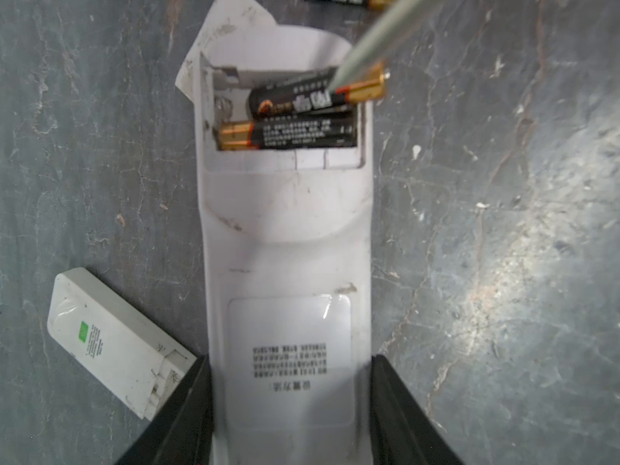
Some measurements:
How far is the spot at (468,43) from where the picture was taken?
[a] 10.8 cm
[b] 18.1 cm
[a] 10.8 cm
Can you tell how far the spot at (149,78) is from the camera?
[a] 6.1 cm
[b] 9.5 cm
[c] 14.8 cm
[c] 14.8 cm
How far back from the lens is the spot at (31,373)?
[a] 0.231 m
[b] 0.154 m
[a] 0.231 m
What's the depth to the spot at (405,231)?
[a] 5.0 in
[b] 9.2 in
[a] 5.0 in
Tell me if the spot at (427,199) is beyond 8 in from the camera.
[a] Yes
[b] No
[b] No
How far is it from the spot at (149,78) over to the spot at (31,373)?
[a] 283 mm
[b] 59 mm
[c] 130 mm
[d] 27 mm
[a] 283 mm
